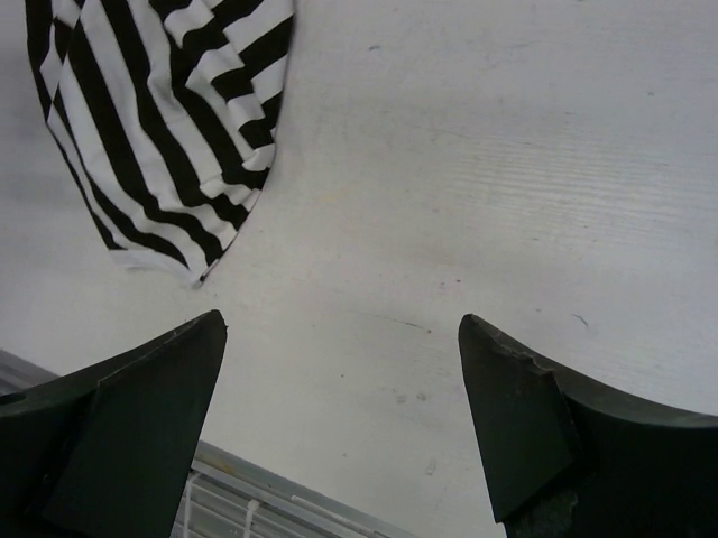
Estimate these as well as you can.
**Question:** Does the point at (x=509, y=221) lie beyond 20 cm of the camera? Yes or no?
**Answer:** yes

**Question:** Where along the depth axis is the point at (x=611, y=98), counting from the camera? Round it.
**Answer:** 25 cm

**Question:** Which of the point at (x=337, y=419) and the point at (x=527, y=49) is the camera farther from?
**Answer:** the point at (x=337, y=419)

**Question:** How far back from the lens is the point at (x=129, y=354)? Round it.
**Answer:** 10 cm

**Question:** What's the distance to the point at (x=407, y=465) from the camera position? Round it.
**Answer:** 32 cm

